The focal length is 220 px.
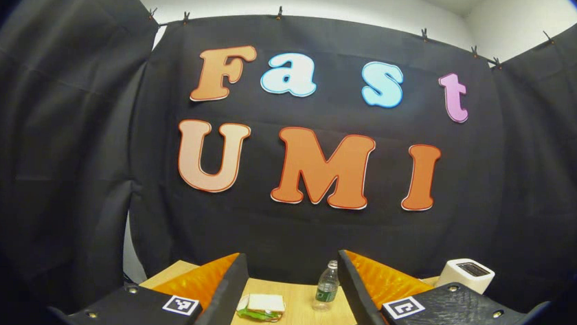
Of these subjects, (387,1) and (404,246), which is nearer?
(404,246)

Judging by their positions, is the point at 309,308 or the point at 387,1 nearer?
the point at 309,308

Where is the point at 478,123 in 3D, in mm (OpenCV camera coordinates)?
(937, -197, 764)

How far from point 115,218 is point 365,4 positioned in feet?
6.39

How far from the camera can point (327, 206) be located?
78.2 cm

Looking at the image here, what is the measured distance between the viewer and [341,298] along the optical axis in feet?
2.00

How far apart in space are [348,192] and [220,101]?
2.186ft

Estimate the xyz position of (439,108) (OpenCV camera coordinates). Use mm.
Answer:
(680, -260, 787)

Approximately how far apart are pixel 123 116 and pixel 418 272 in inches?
62.62

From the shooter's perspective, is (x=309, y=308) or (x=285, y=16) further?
(x=285, y=16)

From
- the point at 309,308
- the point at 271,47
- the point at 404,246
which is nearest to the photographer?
the point at 309,308

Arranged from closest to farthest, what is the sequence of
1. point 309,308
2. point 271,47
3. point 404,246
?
point 309,308
point 404,246
point 271,47

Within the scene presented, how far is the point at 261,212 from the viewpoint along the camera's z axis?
0.80 meters

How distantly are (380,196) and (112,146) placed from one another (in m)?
1.17

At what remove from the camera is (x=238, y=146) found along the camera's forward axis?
837mm

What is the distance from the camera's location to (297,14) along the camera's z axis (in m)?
0.99

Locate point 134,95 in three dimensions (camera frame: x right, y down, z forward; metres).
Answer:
(-0.812, -0.381, 0.895)

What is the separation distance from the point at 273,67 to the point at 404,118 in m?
0.61

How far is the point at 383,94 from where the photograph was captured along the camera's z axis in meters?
0.81

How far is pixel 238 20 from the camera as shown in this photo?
3.065ft

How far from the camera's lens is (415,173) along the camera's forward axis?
0.76 meters

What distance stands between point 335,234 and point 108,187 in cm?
98.8

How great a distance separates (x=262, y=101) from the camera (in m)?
0.85
